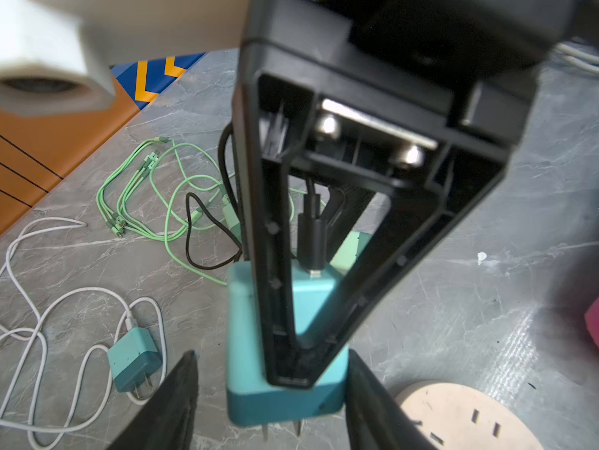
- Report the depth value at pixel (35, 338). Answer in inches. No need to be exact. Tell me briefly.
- Pixel (35, 338) is at a depth of 12 inches.
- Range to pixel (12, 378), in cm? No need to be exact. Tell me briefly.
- In camera coordinates, pixel (12, 378) has a depth of 27 centimetres.
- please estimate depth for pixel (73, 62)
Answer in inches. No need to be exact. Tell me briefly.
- The estimated depth of pixel (73, 62) from the camera is 2 inches.
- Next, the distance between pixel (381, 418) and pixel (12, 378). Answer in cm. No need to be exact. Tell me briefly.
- The distance separating pixel (381, 418) and pixel (12, 378) is roughly 45 centimetres.
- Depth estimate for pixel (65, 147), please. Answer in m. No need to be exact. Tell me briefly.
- The distance between the lens and pixel (65, 147) is 0.43 metres.
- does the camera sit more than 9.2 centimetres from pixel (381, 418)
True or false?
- False
